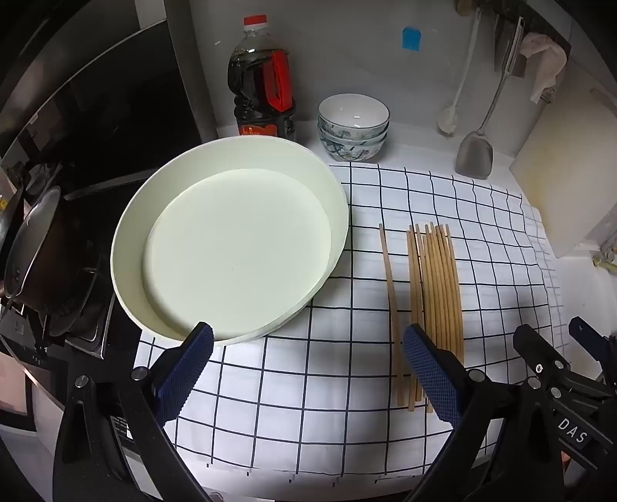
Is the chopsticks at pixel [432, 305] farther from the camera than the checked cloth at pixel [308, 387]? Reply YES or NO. YES
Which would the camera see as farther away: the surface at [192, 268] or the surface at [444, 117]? the surface at [444, 117]
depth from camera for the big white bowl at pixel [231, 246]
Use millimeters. 281mm
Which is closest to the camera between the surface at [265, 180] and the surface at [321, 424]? the surface at [321, 424]
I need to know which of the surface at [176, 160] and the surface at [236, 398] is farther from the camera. the surface at [176, 160]
